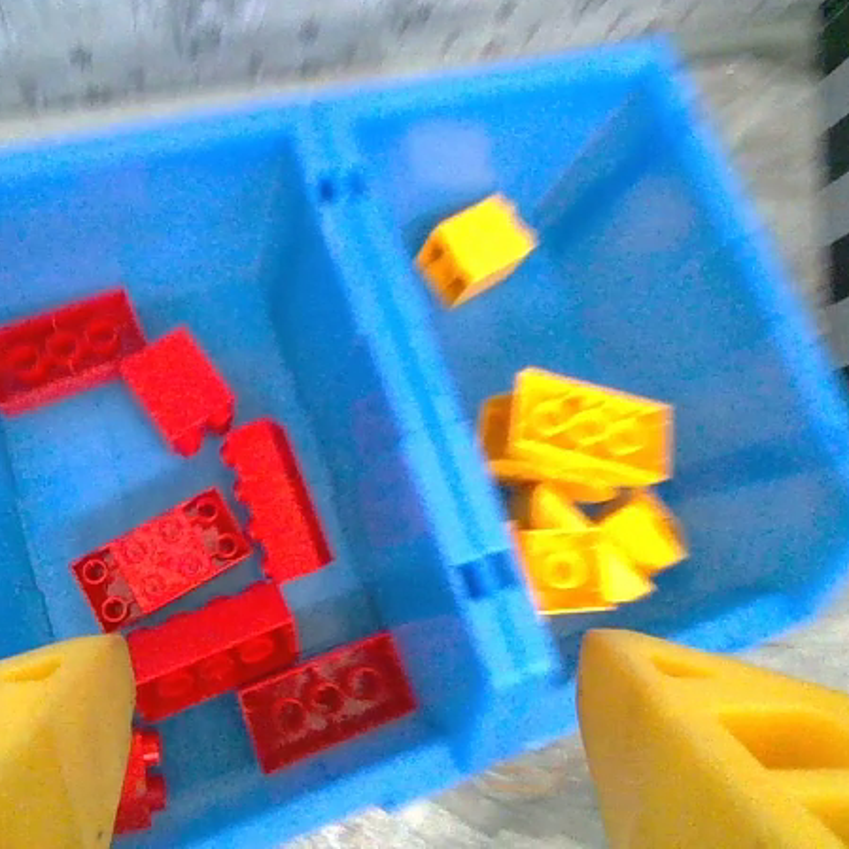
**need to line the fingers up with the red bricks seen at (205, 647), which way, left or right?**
Left.

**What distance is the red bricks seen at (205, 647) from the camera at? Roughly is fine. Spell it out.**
Twenty-seven centimetres.

